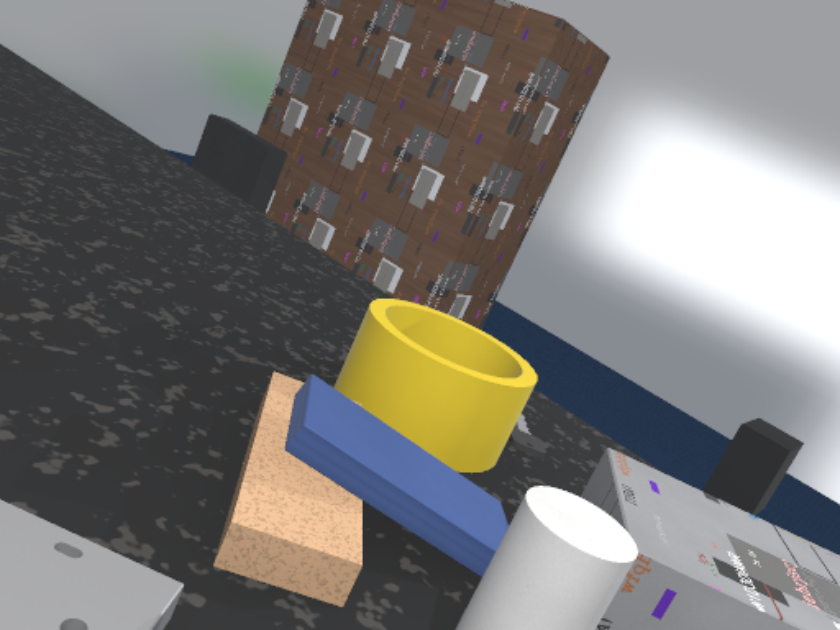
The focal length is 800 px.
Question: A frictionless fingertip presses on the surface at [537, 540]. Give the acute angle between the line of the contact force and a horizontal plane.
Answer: Approx. 0 degrees

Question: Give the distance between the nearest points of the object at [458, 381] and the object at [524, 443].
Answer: Approx. 0.5 inches

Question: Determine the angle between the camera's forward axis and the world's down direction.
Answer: Approx. 76 degrees

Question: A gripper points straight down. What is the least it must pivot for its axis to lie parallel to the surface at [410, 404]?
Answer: Approx. 0 degrees

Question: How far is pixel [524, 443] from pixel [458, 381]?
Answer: Approx. 3.9 inches

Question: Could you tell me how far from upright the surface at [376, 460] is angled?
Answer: Approx. 76 degrees

